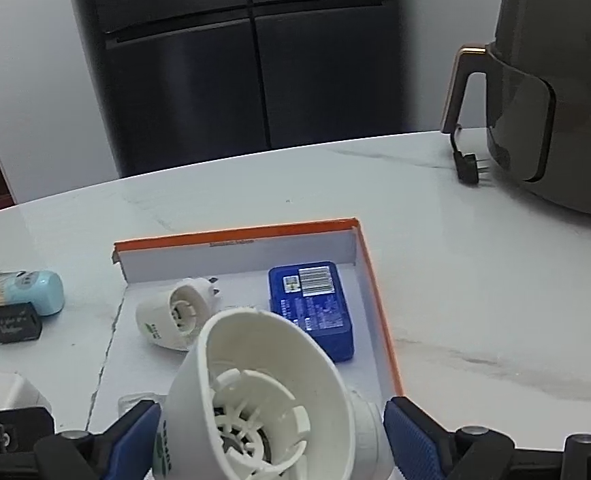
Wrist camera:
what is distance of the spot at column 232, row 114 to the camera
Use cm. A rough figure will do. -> 143 centimetres
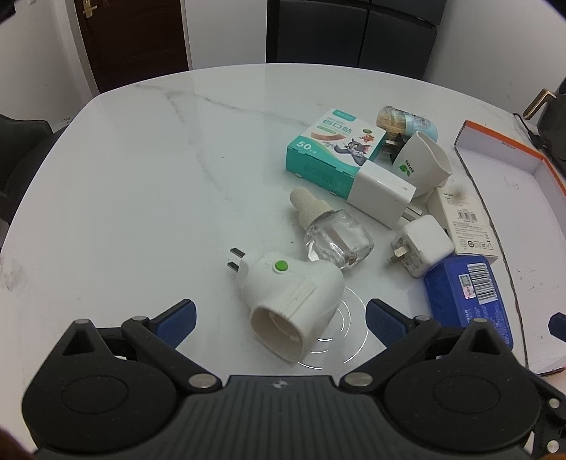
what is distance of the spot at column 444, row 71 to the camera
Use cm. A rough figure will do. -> 99 centimetres
